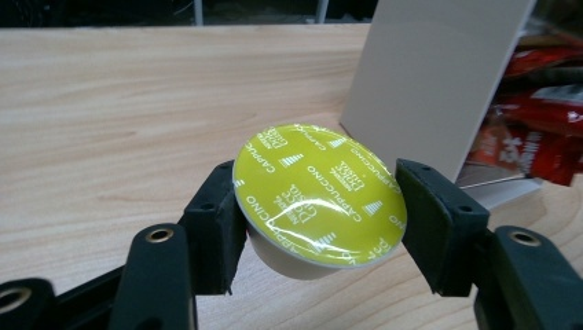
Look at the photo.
- From where the camera sits, does pixel (x=354, y=113) lie nearer than the coffee capsule at (x=316, y=200)?
- nope
- Please verify whether the lens is less than 300 mm from pixel (x=44, y=238).
- yep
- As seen in the photo, which lies farther from the camera: pixel (x=448, y=47) or pixel (x=538, y=76)? Tell me briefly.
- Pixel (x=448, y=47) is further.
- ok so pixel (x=91, y=263) and pixel (x=58, y=125), which one is further away from the camera in this shot
Tell me briefly.
- Pixel (x=58, y=125) is the farther one.
- What's the depth to pixel (x=51, y=15)? Tell me briefly.
- I'd say 1266 mm.
- Could you tell me how far apart pixel (x=354, y=113) and the coffee capsule at (x=316, y=200) really are? Tell me briefly.
- Roughly 192 mm in a straight line.
